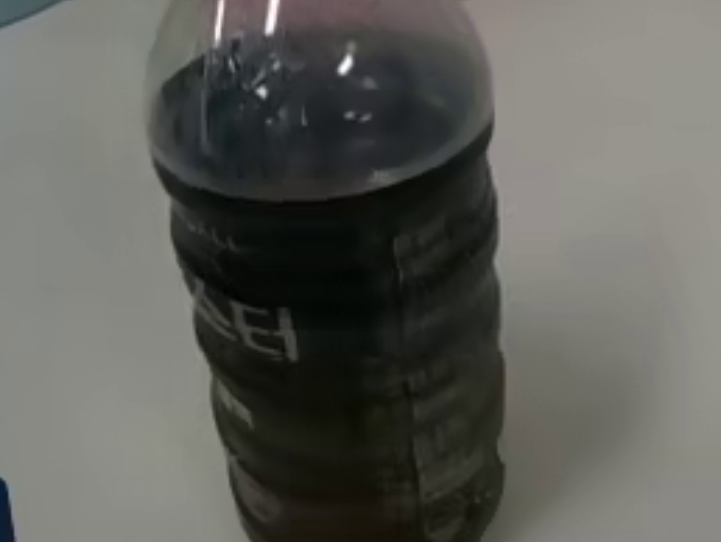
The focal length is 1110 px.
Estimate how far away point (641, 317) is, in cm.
33.8
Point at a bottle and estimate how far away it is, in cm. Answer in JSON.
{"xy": [319, 132], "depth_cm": 19.3}
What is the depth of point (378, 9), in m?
0.197
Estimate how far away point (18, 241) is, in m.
0.390
